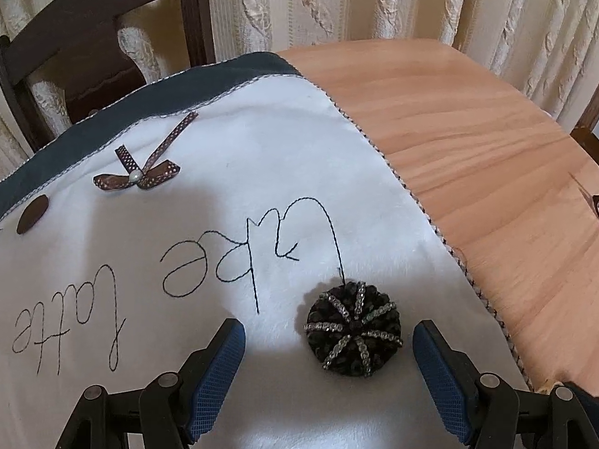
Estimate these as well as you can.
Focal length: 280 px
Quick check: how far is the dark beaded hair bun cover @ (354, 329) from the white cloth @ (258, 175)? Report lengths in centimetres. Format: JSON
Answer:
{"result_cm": 11.0}
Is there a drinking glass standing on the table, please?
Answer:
No, there is no drinking glass in view on the table.
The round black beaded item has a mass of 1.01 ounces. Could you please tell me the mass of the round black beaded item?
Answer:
1.01 ounces
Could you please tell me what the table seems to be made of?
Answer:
Light brown wood
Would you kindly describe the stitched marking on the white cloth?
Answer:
It has cursive lettering stitched in thin dark thread.
